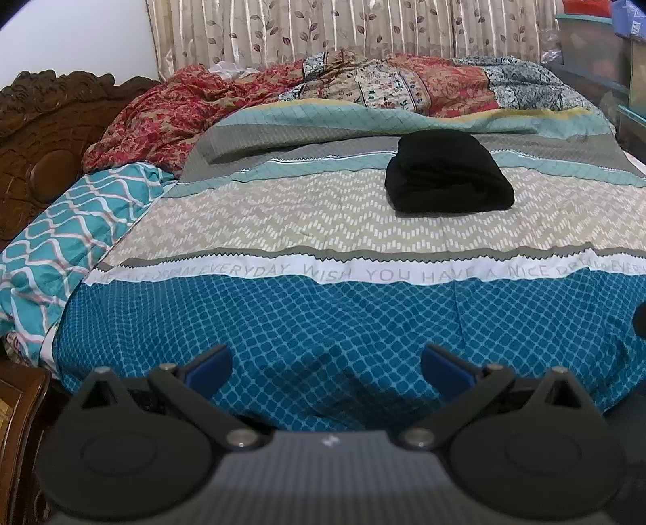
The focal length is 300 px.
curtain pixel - (x=323, y=28)
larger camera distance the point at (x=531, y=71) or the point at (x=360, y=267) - The point at (x=531, y=71)
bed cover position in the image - (x=282, y=218)
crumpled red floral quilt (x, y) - (x=169, y=117)
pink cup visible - No
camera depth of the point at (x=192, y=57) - 1063 mm
